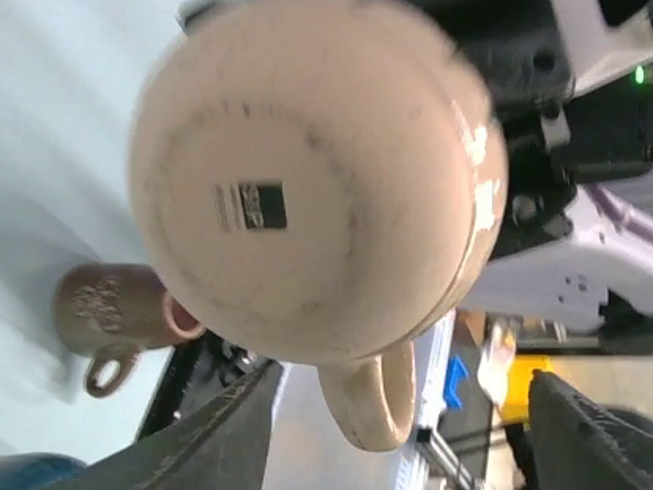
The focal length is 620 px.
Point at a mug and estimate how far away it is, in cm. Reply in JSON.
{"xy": [115, 312], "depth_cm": 39.4}
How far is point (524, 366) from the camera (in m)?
3.622
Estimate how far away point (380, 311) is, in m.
0.145
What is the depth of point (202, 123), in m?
0.133
